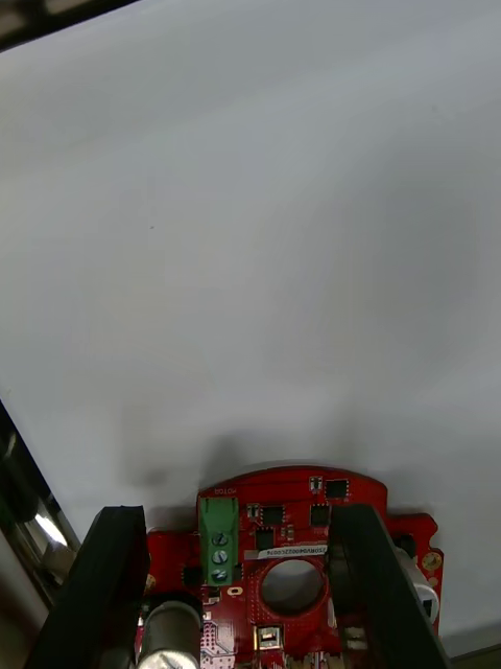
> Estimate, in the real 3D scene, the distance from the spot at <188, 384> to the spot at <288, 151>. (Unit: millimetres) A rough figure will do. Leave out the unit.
61
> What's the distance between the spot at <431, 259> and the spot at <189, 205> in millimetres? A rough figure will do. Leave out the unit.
61
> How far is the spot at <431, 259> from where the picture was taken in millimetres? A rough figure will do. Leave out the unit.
102
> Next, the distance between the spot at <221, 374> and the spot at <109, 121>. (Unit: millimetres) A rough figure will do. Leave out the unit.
64
